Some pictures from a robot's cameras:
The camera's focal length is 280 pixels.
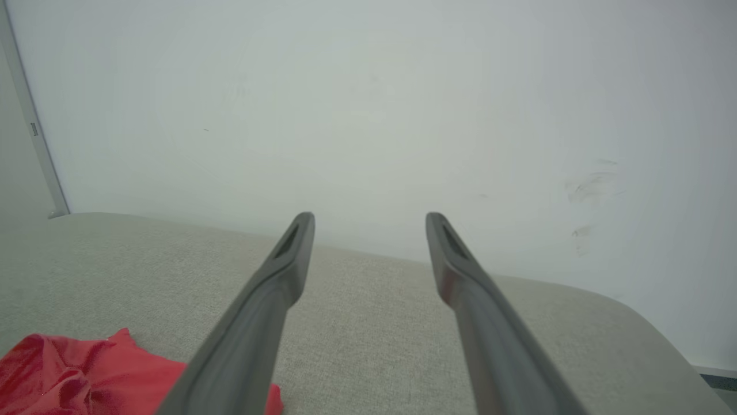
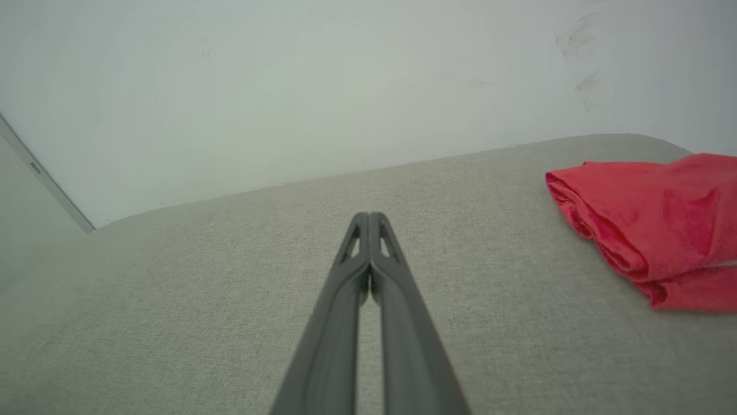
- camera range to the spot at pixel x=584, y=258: 22 cm
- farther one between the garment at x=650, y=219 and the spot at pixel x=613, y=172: the spot at pixel x=613, y=172
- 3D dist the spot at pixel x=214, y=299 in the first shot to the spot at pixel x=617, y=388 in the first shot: 45 cm
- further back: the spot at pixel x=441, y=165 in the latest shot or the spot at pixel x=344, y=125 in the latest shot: the spot at pixel x=344, y=125 in the latest shot
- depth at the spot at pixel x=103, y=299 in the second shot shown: 33 cm
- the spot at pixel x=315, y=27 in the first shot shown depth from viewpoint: 56 cm
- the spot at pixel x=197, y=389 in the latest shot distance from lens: 21 cm
